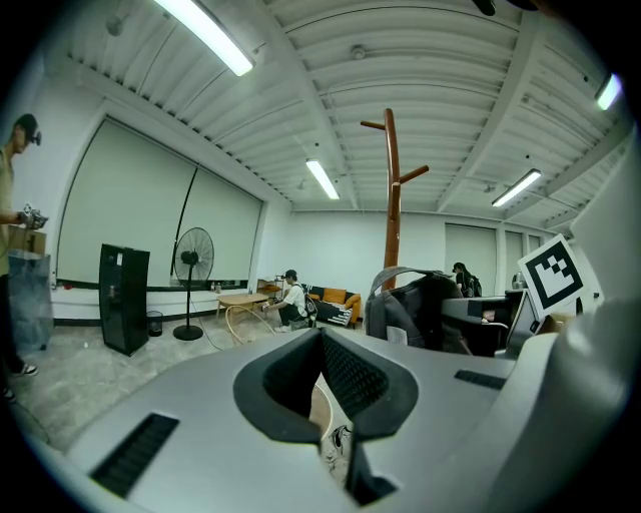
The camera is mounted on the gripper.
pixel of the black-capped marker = Not in view
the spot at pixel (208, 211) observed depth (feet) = 9.7
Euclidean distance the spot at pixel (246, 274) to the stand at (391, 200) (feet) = 15.7
